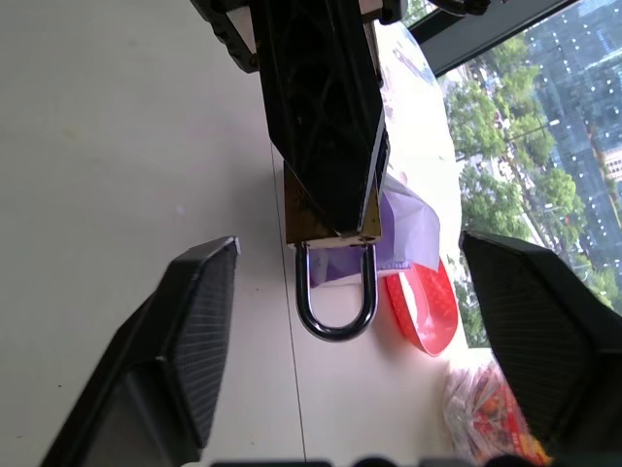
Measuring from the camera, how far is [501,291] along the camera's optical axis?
0.083 metres

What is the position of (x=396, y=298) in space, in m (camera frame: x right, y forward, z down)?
(0.103, 0.441, 0.075)

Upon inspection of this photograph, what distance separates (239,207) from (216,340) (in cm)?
24.5

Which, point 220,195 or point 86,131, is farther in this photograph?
point 220,195

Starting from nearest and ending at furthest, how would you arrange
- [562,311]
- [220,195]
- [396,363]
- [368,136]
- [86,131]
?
[562,311]
[368,136]
[86,131]
[220,195]
[396,363]

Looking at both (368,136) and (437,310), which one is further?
(437,310)

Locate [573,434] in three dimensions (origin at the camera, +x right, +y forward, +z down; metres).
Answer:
(0.046, 0.065, 0.034)

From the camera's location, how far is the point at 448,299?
0.469 m

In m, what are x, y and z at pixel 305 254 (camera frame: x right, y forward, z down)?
(0.000, 0.118, 0.007)

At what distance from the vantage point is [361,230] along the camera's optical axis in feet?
0.350

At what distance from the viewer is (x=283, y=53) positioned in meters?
0.097

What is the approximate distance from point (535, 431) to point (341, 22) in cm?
9.9

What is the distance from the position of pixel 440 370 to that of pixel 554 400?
48.6 centimetres

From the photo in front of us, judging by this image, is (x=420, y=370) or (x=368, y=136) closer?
(x=368, y=136)

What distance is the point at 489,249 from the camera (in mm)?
89

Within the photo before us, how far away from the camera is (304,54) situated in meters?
0.096

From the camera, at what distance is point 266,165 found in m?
0.365

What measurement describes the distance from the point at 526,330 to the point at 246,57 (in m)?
0.123

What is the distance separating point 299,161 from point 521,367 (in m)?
0.068

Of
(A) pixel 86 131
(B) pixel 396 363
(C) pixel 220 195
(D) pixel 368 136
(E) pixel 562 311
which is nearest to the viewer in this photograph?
(E) pixel 562 311

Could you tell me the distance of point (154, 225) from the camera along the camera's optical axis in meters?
0.249

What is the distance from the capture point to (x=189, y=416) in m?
0.066
